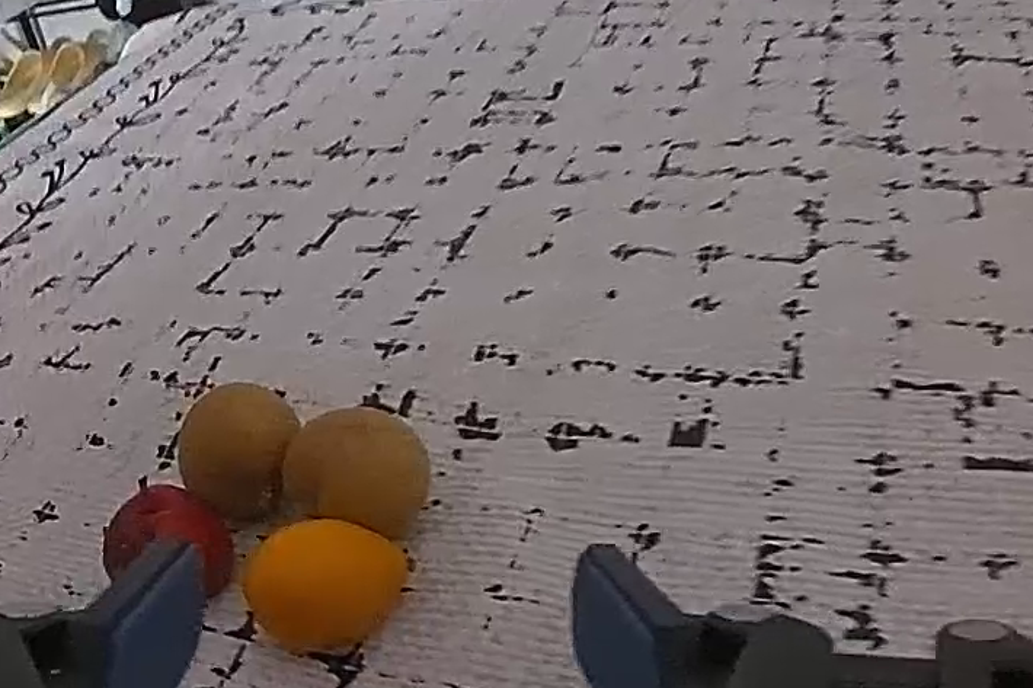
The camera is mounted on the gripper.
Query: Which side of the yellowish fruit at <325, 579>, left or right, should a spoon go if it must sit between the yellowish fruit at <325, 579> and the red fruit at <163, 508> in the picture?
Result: left
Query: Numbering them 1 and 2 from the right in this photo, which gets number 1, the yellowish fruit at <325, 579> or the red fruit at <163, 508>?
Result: the yellowish fruit
